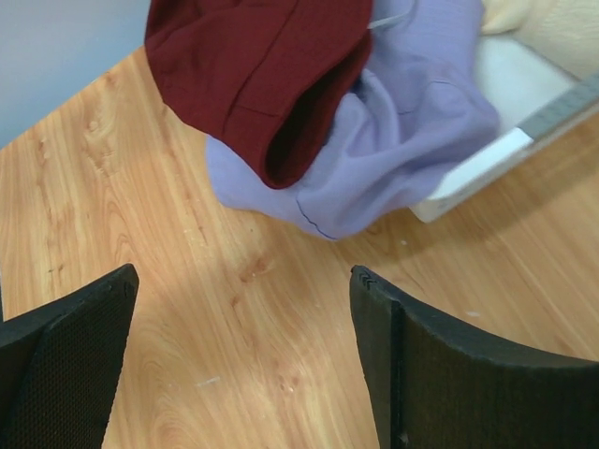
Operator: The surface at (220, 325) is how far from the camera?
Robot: 0.322 meters
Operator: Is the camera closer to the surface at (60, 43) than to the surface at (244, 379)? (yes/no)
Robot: No
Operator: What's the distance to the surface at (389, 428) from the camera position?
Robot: 0.106 meters
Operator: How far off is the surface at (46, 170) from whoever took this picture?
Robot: 0.450 meters
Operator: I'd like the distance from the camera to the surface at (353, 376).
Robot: 0.281 meters
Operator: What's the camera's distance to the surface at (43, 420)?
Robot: 0.079 meters
